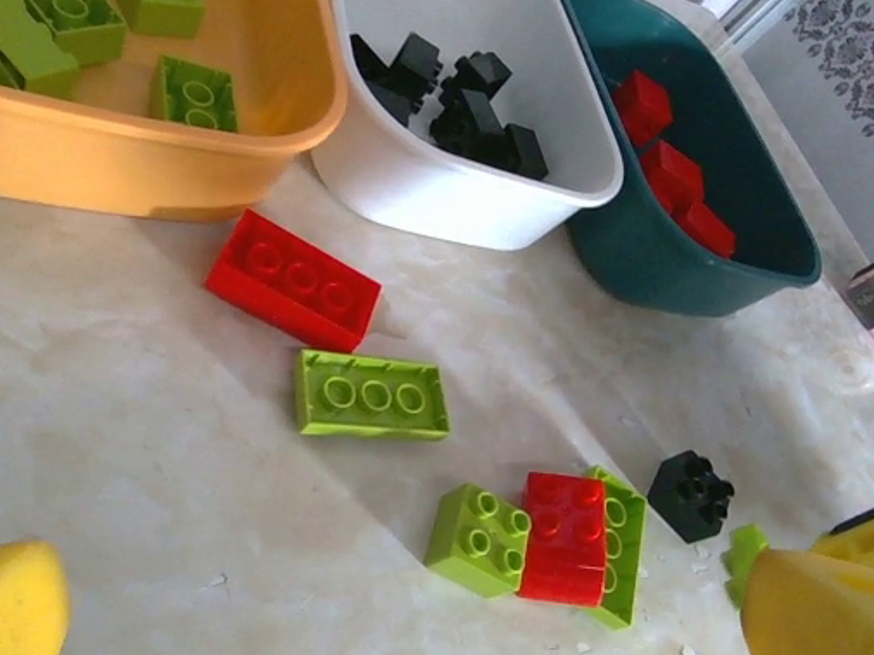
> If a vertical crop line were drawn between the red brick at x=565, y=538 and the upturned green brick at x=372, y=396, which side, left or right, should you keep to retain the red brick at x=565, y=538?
right
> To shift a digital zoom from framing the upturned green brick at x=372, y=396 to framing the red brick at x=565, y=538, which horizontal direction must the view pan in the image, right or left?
right
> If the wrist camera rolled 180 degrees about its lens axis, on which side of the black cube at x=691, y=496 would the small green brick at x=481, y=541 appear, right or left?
right
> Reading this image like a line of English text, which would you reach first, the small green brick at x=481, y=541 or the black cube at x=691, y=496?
the small green brick
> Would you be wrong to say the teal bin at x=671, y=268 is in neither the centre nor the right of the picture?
yes
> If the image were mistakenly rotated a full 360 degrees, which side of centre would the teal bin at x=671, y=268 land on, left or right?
right
